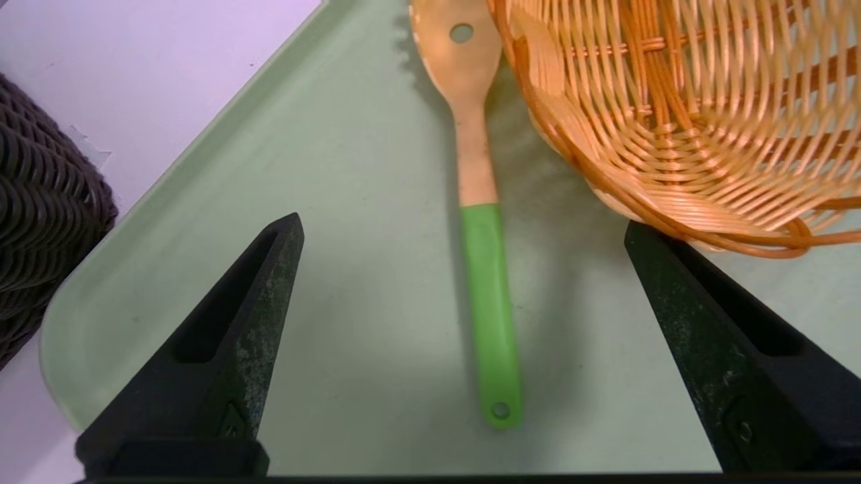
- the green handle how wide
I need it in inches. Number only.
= 0.6
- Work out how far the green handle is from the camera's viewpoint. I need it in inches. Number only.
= 5.8
